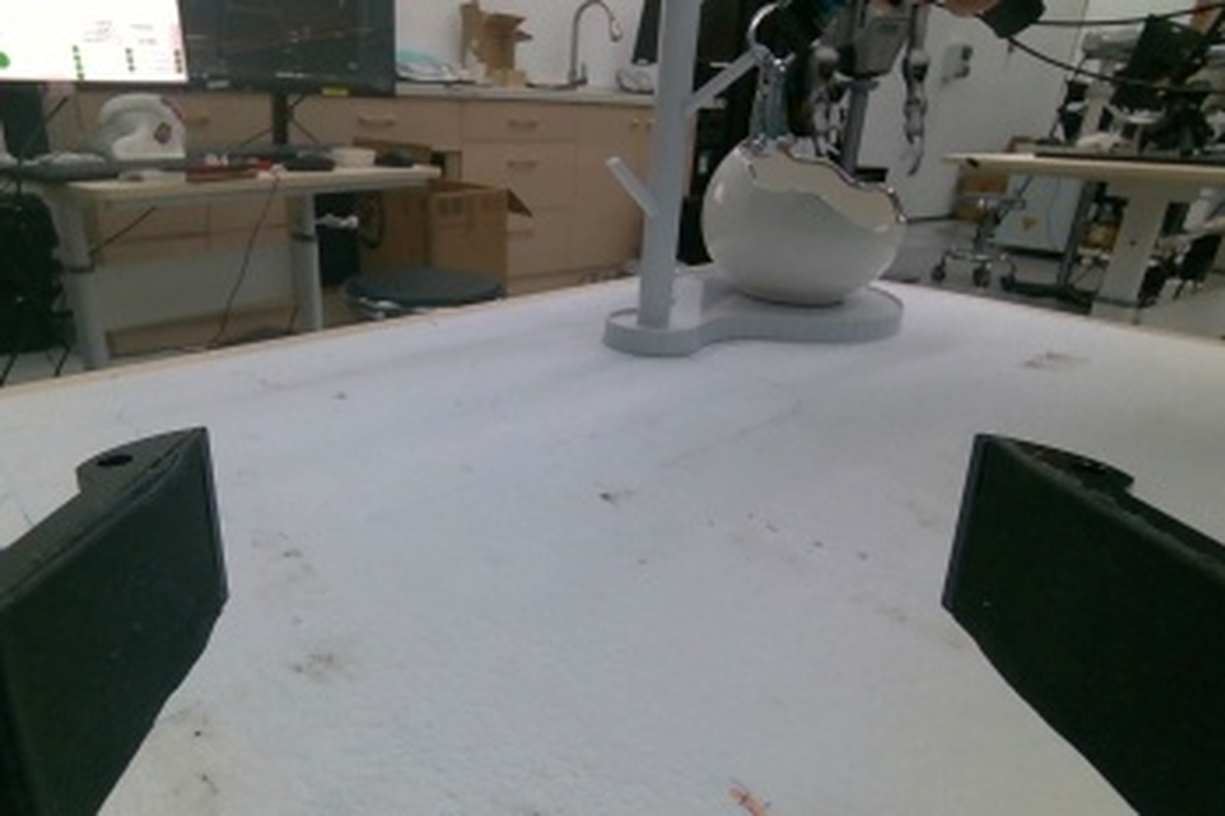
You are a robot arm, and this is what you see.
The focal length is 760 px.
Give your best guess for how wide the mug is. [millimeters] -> 130 millimeters
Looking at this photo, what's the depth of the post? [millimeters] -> 429 millimeters
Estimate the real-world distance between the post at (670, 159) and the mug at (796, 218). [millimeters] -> 108 millimeters
